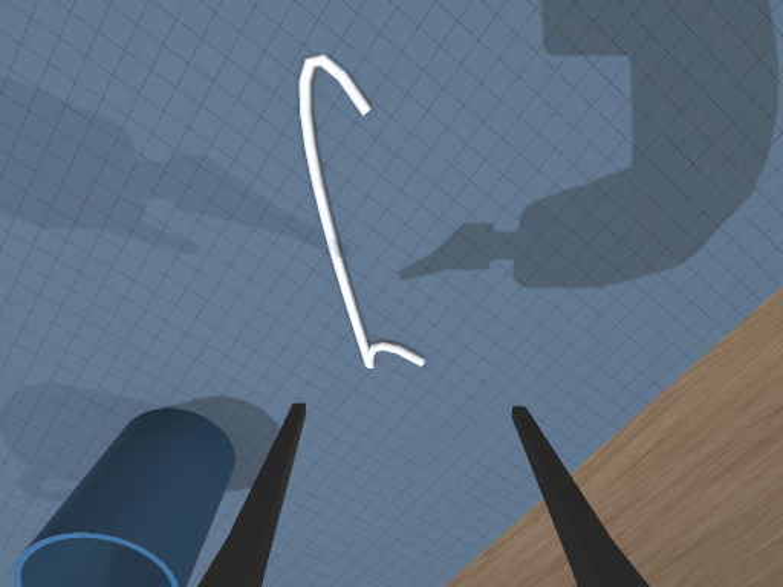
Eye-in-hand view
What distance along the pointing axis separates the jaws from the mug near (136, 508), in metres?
0.028 m
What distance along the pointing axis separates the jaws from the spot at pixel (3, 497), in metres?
0.098 m
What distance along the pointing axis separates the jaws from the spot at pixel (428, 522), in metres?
0.106 m
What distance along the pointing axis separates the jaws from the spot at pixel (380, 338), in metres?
0.104 m
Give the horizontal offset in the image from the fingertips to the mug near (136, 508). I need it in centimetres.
Left: 12.9 cm
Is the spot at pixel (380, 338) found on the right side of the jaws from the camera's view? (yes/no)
No
